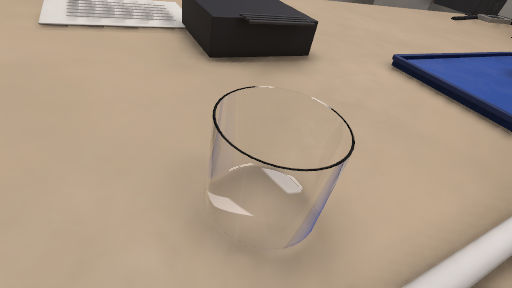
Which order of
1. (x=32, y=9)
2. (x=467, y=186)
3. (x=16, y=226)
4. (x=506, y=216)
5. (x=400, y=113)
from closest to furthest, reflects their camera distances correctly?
(x=16, y=226) → (x=506, y=216) → (x=467, y=186) → (x=400, y=113) → (x=32, y=9)

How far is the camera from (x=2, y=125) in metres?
0.262

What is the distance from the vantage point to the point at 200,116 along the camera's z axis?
0.332 meters

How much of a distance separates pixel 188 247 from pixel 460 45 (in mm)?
1140

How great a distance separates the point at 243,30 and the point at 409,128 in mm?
312

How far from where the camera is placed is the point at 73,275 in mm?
171

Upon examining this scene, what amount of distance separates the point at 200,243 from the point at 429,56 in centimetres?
71.3

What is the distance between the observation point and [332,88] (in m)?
0.465

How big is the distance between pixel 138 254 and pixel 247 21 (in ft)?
1.314

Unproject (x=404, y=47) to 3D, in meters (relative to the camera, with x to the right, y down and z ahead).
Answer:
(0.429, -0.279, 0.777)

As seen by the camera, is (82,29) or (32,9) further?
(32,9)

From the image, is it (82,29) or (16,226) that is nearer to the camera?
(16,226)

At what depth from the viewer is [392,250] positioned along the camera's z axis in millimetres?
228

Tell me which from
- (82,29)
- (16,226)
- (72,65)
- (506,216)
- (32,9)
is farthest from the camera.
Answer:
(32,9)

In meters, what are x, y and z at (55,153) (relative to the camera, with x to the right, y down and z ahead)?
(-0.184, 0.009, 0.246)

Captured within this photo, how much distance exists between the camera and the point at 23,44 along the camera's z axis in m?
0.396

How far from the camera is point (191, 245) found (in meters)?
0.200

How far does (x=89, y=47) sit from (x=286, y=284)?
44.9cm

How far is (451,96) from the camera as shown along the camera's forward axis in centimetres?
51.9

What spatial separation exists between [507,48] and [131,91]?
1370mm

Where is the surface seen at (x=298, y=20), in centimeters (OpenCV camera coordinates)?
(7.4, -21.5, 46.8)

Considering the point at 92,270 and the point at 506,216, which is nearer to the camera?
the point at 92,270

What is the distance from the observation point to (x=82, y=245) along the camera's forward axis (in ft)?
0.612
